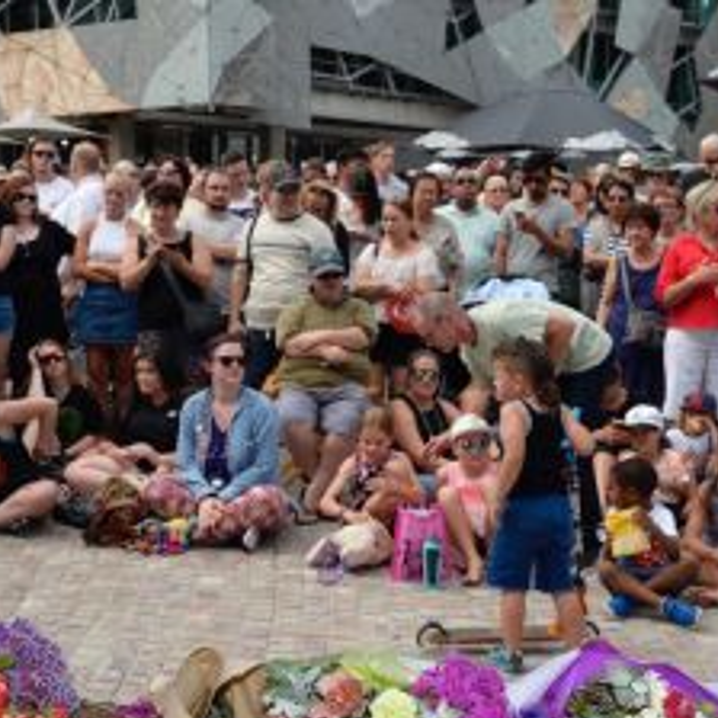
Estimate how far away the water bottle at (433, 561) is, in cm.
718.4
